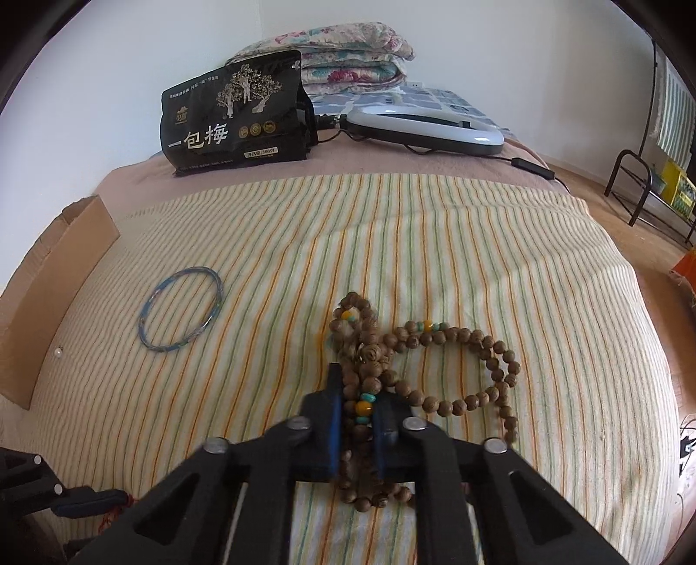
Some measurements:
Q1. How much distance lies between pixel (263,287) and the black printed bag at (235,117), point to point? Round it.
A1. Roughly 11 inches.

Q2. How much distance lies between pixel (307,116) and pixel (537,347), point to point? Round it.
A2. Roughly 13 inches.

Q3. How much distance lies between pixel (227,277) and pixel (289,461), point to point? Round it.
A3. Roughly 5 inches.

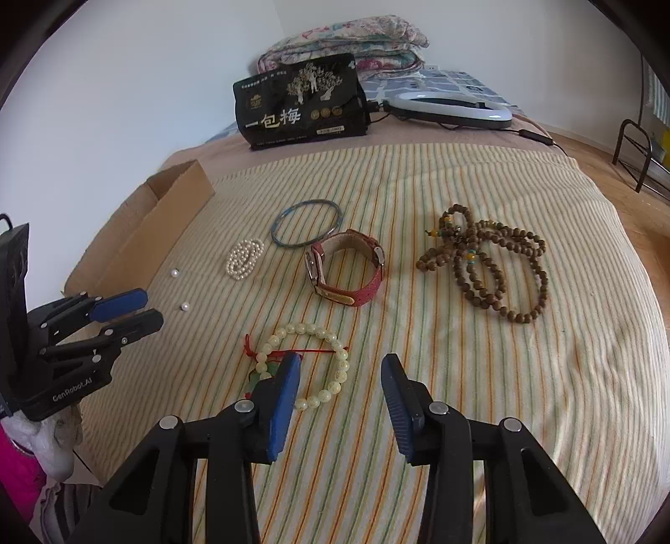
Q4. How much distance lies between pixel (535,175) and pixel (537,329), point to point? Round it.
A4. Roughly 8 inches.

Q5. How much distance lies between pixel (220,181) and pixel (451,409), point to point? Round it.
A5. Roughly 17 inches.

Q6. How much distance lies between pixel (437,110) and pixel (293,244), point to point? Round it.
A6. Roughly 13 inches.

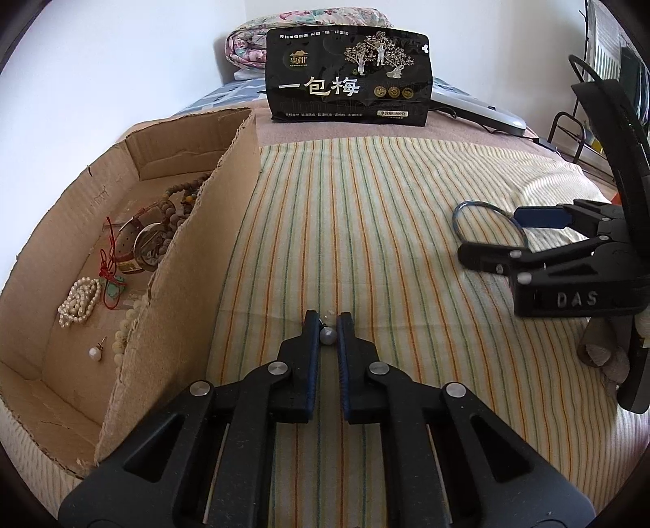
Q7. How much distance lies between pixel (394,183) and the round metal-cased watch at (148,246), point to point? Round it.
A7. Roughly 8 inches.

Q8. How much distance lies between the small round grey pearl earring at (328,335) and the turquoise pendant at (112,288), point to point? Round it.
A8. Roughly 6 inches.

Q9. How much distance lies between the black printed snack bag at (347,77) and pixel (116,292), point to point? Round it.
A9. Roughly 14 inches.

